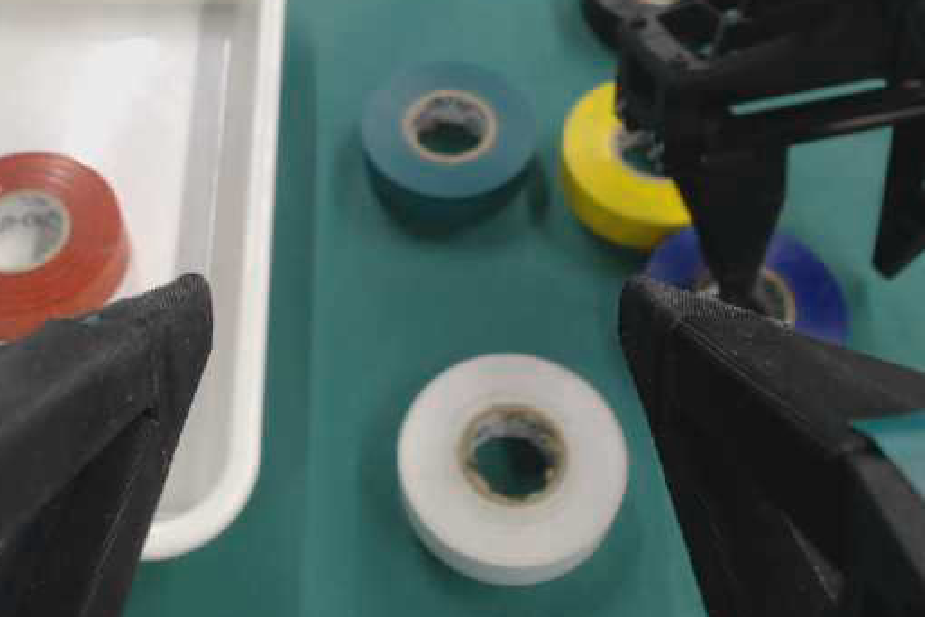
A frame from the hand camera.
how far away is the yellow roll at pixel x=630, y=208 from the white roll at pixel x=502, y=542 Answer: Roughly 14.5 centimeters.
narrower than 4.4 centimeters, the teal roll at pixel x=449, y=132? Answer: No
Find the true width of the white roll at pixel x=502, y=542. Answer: I'd estimate 7.5 centimeters.
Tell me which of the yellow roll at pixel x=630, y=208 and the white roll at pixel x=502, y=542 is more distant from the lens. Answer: I'd go with the yellow roll.
